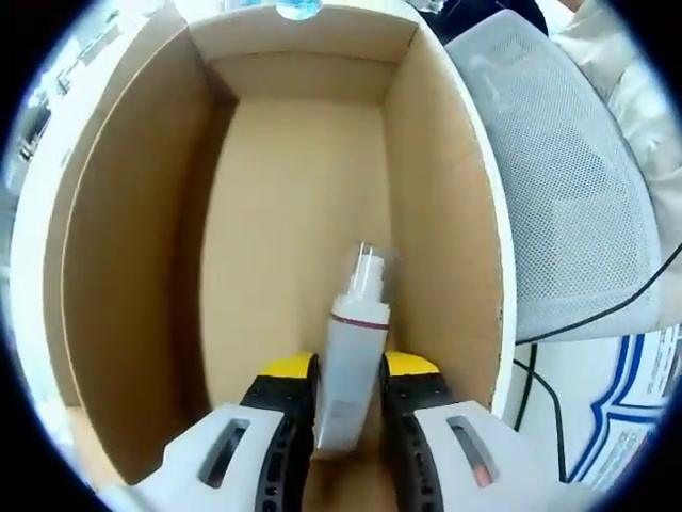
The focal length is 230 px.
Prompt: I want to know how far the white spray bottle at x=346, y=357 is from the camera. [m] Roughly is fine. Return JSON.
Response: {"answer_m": 0.10}

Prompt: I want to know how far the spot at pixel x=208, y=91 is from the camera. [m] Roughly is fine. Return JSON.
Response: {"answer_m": 0.12}

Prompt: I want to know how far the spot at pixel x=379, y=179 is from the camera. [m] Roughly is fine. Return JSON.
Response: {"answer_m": 0.15}

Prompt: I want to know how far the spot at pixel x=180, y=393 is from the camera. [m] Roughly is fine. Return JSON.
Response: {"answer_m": 0.10}

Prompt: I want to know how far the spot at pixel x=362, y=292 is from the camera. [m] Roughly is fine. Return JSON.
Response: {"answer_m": 0.11}

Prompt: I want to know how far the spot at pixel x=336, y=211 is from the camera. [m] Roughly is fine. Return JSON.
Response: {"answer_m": 0.14}

